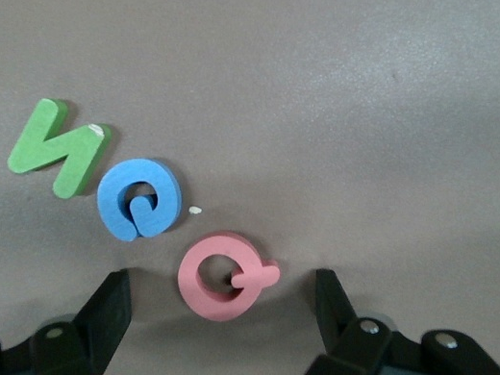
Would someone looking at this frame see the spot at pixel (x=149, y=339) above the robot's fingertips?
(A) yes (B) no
(B) no
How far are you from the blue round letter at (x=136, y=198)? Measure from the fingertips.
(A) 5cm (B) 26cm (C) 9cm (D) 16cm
(A) 5cm
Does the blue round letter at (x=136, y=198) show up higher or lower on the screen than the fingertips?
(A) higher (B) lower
(A) higher
